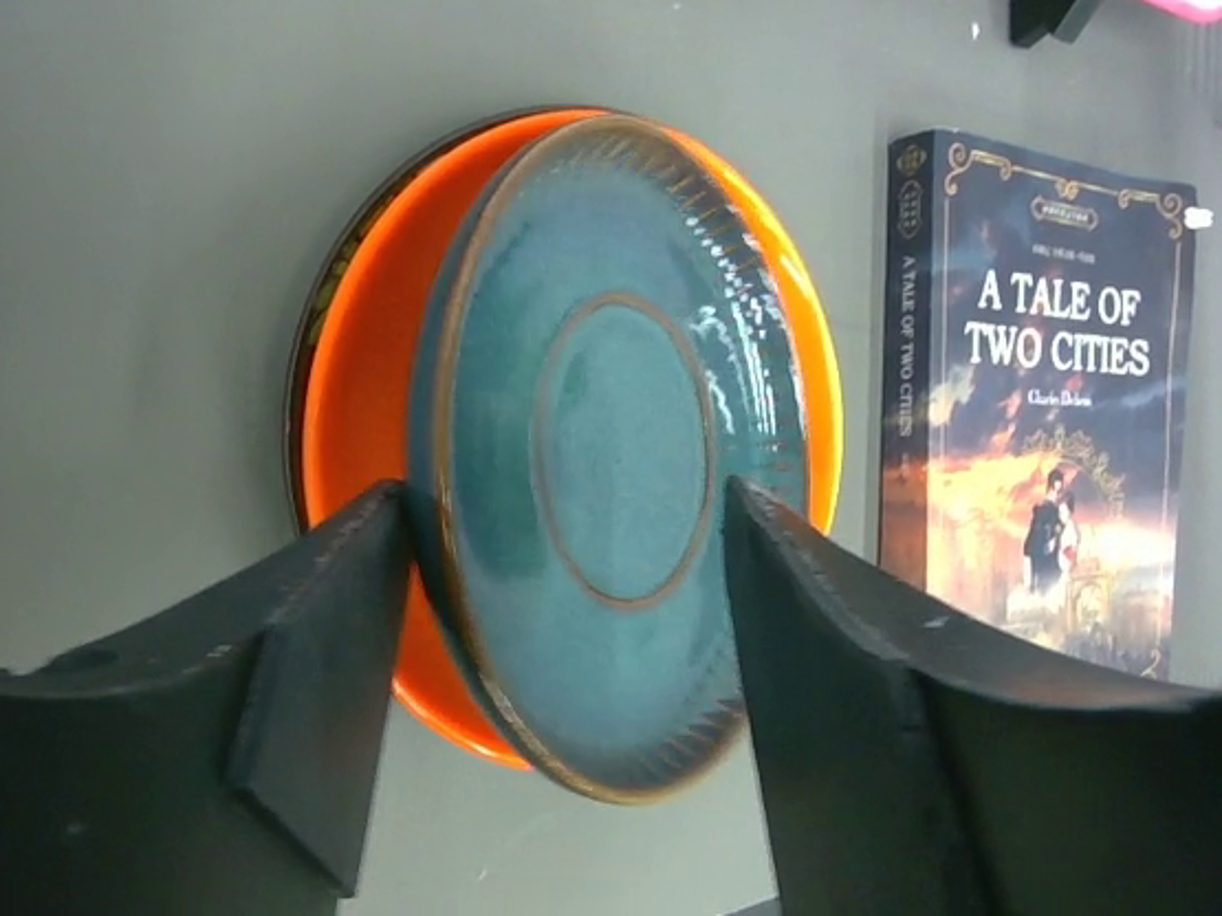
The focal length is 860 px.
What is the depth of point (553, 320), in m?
0.18
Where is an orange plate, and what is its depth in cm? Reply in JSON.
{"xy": [359, 377], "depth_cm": 16.8}
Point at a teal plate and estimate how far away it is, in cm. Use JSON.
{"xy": [604, 364], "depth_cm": 18.9}
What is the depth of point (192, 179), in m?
0.18
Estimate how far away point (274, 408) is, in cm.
19.1
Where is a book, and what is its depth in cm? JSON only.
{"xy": [1040, 271], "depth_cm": 30.6}
